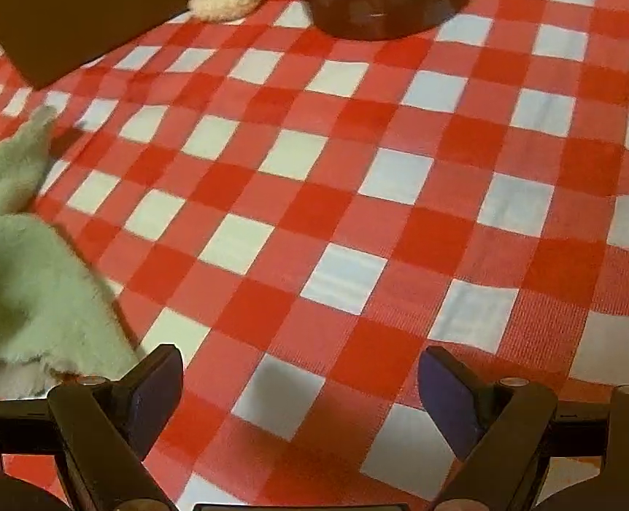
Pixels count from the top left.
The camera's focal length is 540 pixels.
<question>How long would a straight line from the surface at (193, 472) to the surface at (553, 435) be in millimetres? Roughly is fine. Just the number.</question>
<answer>145</answer>
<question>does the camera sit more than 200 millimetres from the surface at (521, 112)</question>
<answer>Yes.</answer>
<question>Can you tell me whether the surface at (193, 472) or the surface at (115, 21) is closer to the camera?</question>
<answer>surface at (193, 472)</answer>
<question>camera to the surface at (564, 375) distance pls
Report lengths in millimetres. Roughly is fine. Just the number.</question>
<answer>171</answer>
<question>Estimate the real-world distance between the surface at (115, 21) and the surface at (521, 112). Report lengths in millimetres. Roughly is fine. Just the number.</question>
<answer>291</answer>
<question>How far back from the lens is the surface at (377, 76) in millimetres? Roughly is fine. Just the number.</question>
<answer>278</answer>
